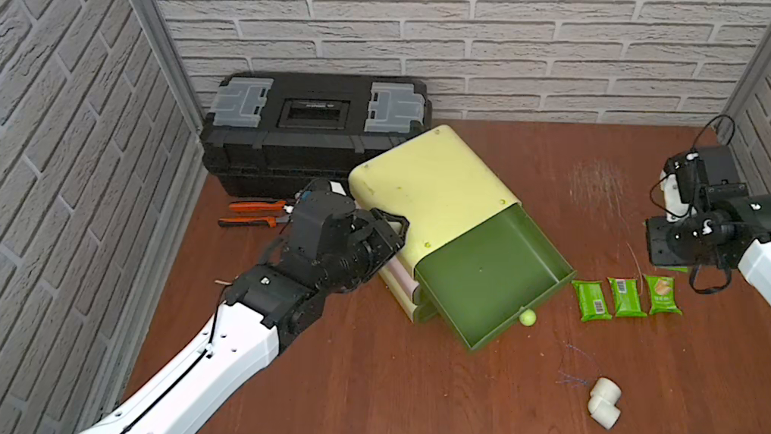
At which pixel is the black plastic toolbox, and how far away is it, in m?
(262, 135), 0.972 m
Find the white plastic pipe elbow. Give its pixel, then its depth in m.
(605, 395), 0.836 m
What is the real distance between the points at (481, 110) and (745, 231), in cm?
76.2
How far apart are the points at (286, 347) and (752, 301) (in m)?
0.82
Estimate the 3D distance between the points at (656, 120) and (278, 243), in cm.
96.1
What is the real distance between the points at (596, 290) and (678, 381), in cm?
18.9
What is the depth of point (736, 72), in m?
1.16
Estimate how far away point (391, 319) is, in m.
0.94
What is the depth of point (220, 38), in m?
1.10
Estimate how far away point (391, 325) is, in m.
0.94
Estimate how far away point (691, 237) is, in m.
0.65
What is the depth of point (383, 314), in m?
0.95
